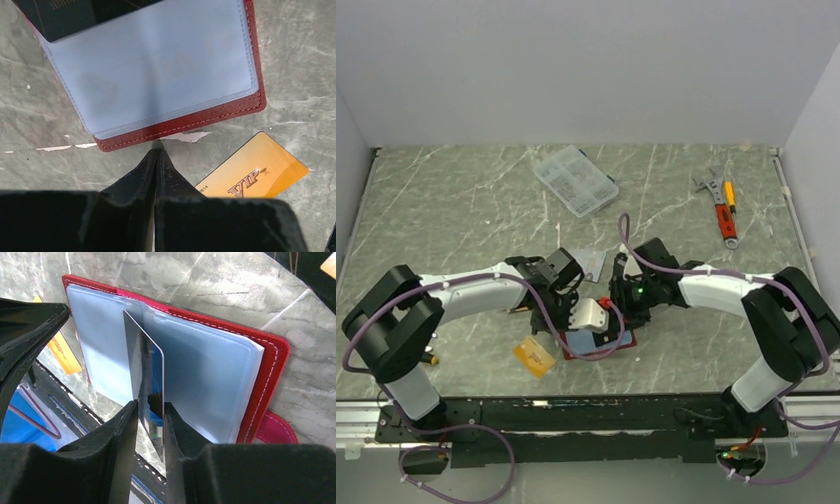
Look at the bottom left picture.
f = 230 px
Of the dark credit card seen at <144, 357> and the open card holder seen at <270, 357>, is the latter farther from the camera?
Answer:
No
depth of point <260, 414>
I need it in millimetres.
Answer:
115
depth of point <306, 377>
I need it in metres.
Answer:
0.095
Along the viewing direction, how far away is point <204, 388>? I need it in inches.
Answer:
4.8
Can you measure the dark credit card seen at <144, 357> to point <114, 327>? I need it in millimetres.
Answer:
34
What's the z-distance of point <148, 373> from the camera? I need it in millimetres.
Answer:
132
